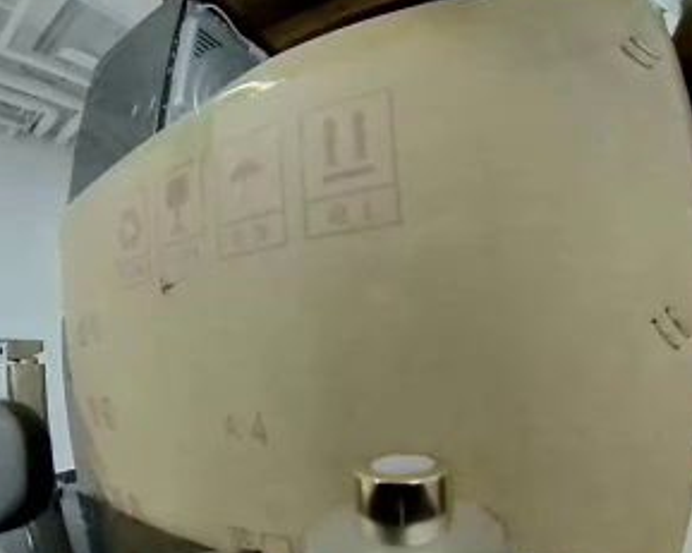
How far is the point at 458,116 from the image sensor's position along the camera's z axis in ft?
0.51

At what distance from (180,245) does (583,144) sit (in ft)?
0.73

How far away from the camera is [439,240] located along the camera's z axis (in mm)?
153

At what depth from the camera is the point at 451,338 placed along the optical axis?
0.15m

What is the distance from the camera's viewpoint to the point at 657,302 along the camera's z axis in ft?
0.37

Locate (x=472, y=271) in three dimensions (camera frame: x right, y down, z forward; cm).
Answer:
(5.2, -0.3, 14.6)

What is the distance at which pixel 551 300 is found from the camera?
131 millimetres

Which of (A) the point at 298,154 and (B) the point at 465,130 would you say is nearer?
(B) the point at 465,130

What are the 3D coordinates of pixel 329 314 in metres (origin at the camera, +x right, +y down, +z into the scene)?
(-0.008, 0.018, 0.174)

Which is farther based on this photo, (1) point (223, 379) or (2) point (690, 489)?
(1) point (223, 379)

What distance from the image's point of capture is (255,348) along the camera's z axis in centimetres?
19.4

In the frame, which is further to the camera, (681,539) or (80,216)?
(80,216)

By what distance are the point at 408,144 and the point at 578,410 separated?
0.447 ft

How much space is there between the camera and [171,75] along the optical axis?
0.81 meters

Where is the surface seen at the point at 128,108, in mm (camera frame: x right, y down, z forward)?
(-537, -439, 854)

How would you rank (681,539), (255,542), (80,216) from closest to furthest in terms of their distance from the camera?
(681,539) < (255,542) < (80,216)

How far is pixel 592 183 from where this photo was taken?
0.425ft

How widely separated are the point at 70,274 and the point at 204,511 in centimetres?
25.3

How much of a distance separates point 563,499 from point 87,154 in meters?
1.24

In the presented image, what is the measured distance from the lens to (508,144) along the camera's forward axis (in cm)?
14.5

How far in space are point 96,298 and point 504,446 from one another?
322 millimetres

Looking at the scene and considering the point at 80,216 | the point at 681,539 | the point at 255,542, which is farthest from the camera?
the point at 80,216

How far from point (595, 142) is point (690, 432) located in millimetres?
128
